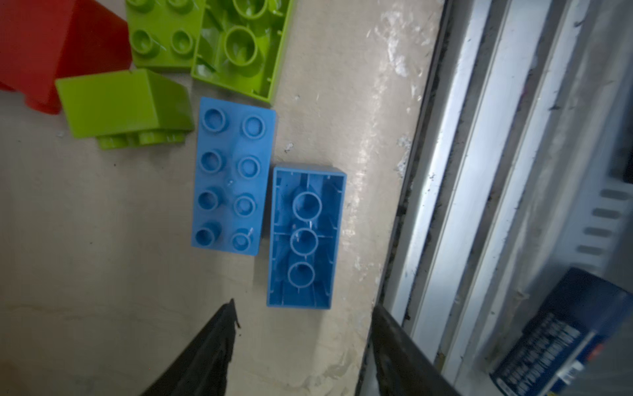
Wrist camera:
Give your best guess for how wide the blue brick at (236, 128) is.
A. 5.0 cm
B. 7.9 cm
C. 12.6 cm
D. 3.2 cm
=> D.
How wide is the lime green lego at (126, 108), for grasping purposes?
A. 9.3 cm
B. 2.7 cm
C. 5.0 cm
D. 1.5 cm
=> B.
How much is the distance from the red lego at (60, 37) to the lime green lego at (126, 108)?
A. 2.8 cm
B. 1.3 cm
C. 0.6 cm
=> A.
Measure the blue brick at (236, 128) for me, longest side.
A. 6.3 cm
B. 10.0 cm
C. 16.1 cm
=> A.
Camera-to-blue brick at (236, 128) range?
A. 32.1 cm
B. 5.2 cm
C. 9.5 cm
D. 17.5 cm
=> C.
